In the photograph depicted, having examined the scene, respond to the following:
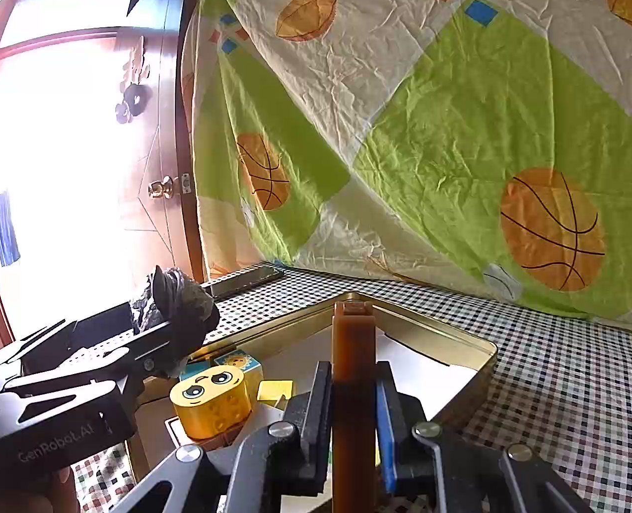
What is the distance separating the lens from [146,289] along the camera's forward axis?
6.02 inches

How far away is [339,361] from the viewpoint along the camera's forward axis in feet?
0.343

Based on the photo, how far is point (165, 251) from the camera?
89.7 cm

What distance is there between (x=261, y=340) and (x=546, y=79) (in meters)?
0.464

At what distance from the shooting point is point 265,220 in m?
0.616

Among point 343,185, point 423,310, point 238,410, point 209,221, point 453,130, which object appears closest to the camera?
point 238,410

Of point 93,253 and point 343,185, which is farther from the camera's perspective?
point 93,253

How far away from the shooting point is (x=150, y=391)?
0.778ft

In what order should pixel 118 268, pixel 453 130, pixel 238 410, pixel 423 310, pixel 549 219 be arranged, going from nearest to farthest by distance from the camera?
pixel 238 410
pixel 549 219
pixel 453 130
pixel 423 310
pixel 118 268

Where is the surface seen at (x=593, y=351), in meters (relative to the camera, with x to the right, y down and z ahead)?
(0.330, 0.104, 0.239)

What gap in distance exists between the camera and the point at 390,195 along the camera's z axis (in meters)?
0.450

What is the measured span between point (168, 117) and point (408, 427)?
0.886m

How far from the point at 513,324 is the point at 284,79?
0.550 m

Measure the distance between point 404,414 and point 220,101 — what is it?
28.70 inches

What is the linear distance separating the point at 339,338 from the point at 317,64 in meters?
0.494

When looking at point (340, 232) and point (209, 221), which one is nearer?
point (340, 232)

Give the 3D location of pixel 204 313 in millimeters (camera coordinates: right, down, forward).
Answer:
(-58, 28, 148)

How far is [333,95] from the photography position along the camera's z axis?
447 millimetres

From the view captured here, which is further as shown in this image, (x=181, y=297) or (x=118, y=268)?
(x=118, y=268)

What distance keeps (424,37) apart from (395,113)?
0.131 m

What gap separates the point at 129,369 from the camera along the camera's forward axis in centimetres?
9.7

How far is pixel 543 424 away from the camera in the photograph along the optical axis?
6.82 inches

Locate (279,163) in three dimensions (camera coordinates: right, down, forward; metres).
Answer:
(-0.071, -0.177, 0.560)
